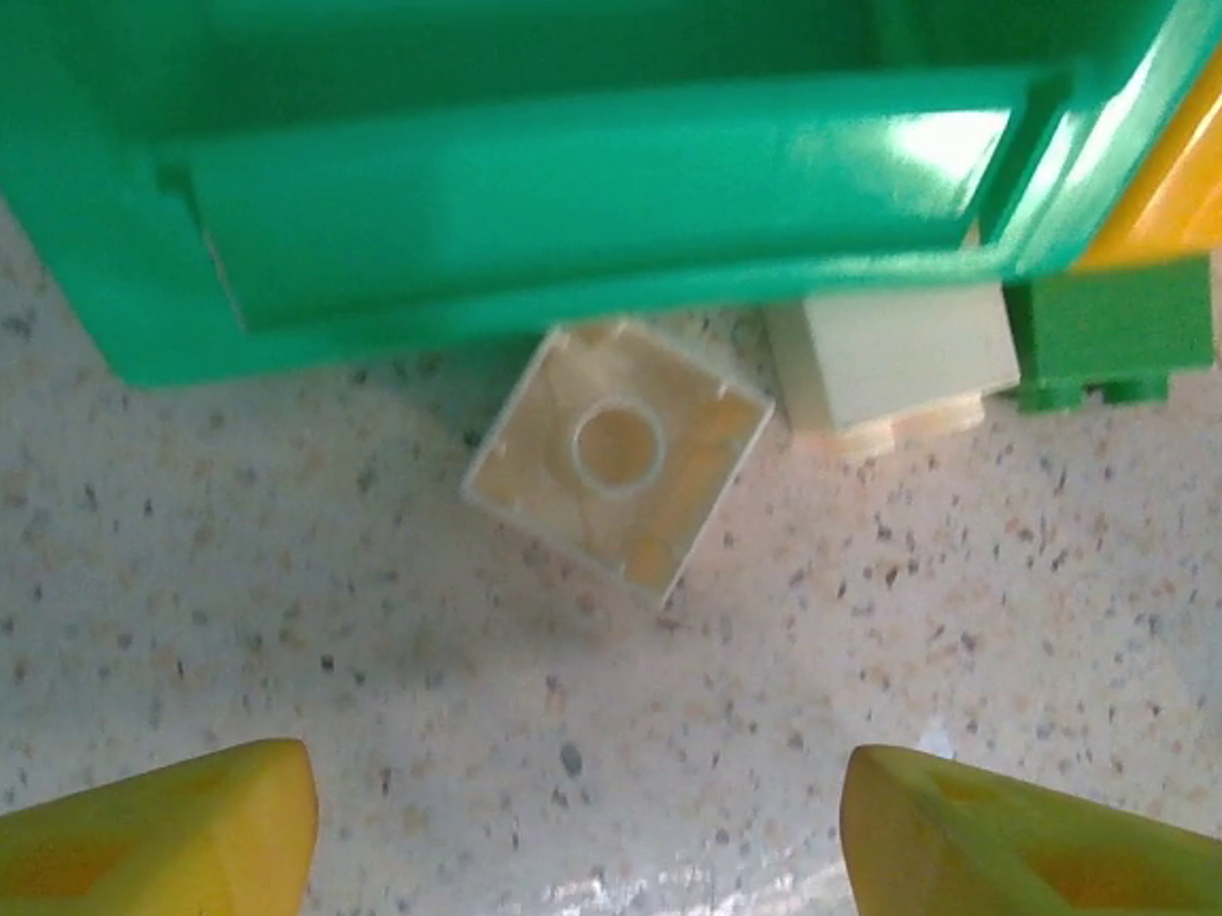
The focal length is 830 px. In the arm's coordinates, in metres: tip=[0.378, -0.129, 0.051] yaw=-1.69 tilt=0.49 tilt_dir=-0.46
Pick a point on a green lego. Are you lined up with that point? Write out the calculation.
Green lego: pixel (1110, 332)
Spot straight below the gripper: (533, 697)
Error right in the picture: about 0.087 m
Error up in the picture: about 0.058 m
Picture right, in the arm's axes = (cos(yaw), sin(yaw)) = (cos(-1.69), sin(-1.69)) = (-0.119, -0.993)
Picture up, in the arm's axes = (-sin(yaw), cos(yaw)) = (0.993, -0.119)
Move = error right * picture right + error up * picture up = 0.087 * (-0.119, -0.993) + 0.058 * (0.993, -0.119) = (0.047, -0.093) m
New position = tip + move = (0.378, -0.129) + (0.047, -0.093) = (0.425, -0.222) m
Length of the move = sqrt(0.047^2 + (-0.093)^2) = 0.104 m
Lined up (within 0.02 m)? 0.104 >= 0.02, so no
